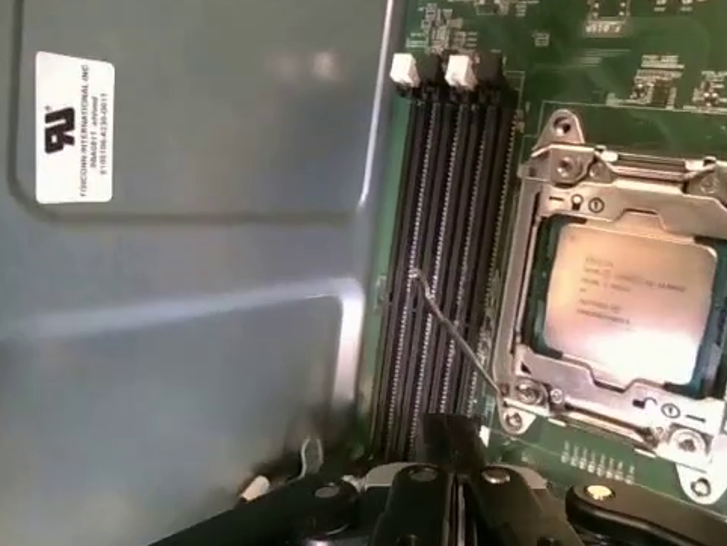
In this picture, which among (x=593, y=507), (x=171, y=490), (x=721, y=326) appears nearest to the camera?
(x=593, y=507)

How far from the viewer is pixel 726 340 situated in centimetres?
15.0

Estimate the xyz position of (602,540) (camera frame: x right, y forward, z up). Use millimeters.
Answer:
(43, 106, -49)

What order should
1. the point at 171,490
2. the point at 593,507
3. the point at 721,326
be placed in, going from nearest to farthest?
the point at 593,507
the point at 721,326
the point at 171,490

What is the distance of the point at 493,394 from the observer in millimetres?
194

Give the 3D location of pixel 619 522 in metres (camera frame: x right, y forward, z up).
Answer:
(0.044, 0.101, -0.043)

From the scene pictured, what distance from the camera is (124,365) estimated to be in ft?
0.50

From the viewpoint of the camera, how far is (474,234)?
7.55 inches

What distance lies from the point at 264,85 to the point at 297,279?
62mm

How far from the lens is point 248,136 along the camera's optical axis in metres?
0.16

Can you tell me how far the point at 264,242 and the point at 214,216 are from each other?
0.02 meters

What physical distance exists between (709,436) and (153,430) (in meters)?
0.15

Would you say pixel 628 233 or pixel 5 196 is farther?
pixel 628 233

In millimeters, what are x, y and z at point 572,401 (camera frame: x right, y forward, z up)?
(62, 174, -38)

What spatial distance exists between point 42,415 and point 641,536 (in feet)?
0.41

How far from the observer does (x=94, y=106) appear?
12.8cm

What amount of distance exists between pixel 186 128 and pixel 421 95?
0.08 m

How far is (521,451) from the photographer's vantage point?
190 millimetres

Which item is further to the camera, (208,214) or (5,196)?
(208,214)

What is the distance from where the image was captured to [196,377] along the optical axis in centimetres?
17.3

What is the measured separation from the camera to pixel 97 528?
0.512 ft

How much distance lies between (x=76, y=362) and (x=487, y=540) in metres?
0.10

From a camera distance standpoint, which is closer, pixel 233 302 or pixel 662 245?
pixel 662 245
